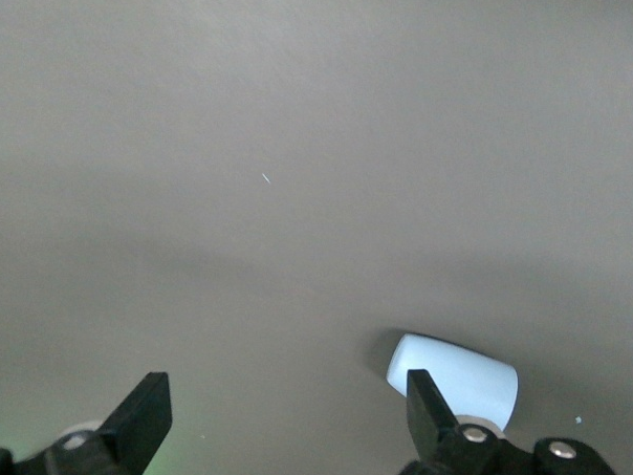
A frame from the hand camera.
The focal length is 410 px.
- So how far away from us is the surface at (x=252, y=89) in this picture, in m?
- 0.397 m
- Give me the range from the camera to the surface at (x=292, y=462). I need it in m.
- 0.497 m
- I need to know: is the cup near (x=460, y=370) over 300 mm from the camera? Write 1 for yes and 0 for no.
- 1
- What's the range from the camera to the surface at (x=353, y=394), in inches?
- 17.9 in
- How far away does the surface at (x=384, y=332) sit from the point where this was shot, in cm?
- 43.1 cm
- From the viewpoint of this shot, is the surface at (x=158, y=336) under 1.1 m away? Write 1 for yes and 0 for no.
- 1
